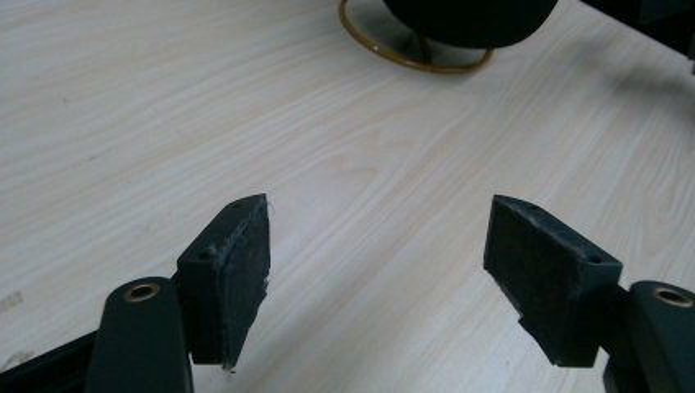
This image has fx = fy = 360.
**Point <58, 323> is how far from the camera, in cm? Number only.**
15.3

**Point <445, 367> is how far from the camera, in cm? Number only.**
17.2

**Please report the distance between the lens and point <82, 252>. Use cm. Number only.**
17.1

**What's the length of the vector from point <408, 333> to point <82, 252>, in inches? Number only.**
6.5

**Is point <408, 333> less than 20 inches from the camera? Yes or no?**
yes

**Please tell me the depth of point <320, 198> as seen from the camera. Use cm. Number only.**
21.6

